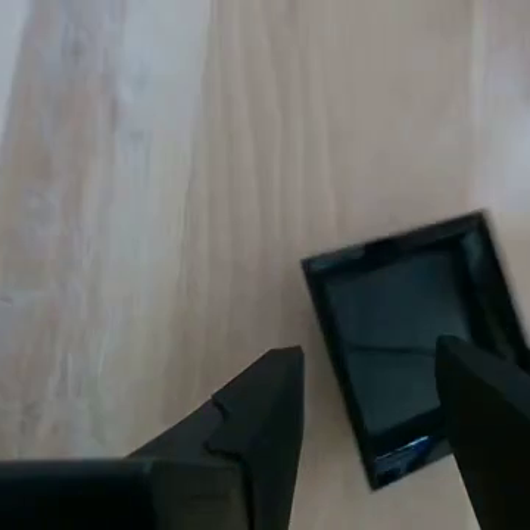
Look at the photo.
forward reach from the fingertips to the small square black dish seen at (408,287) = 39 mm
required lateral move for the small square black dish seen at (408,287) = right
